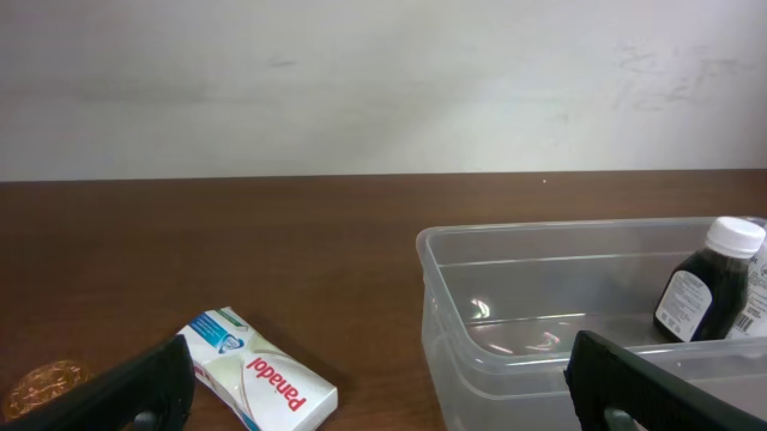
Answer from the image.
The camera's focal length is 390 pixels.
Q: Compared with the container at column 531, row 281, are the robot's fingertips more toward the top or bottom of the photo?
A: The robot's fingertips are nearer the bottom of the photo than the container at column 531, row 281.
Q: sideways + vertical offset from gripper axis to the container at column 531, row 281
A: In gripper coordinates, pointing the fingers straight at the container at column 531, row 281 calls for a shift of 124 mm to the right and 122 mm down.
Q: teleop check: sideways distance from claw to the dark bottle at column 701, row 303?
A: Roughly 248 mm to the right for the dark bottle at column 701, row 303.
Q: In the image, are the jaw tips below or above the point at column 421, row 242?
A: The jaw tips appear below the point at column 421, row 242 in the image.
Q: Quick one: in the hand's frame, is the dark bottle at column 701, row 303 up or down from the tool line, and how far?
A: The up/down offset of the dark bottle at column 701, row 303 from the tool axis, in the gripper's frame, is 122 mm down.
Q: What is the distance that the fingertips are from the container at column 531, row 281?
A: The fingertips are 264 mm from the container at column 531, row 281.
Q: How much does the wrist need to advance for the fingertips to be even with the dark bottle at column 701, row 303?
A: The dark bottle at column 701, row 303 is 170 mm ahead.
